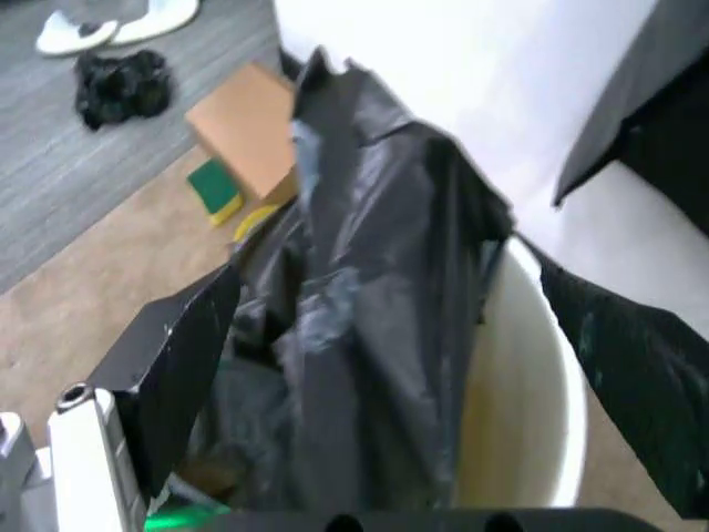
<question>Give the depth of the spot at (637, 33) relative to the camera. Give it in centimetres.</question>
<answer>33.3</answer>
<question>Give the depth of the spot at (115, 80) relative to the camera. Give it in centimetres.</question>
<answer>83.7</answer>
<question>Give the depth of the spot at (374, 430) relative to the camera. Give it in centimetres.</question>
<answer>17.7</answer>
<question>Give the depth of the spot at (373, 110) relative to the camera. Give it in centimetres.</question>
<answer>24.1</answer>
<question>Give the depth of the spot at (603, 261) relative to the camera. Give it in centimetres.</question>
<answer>47.2</answer>
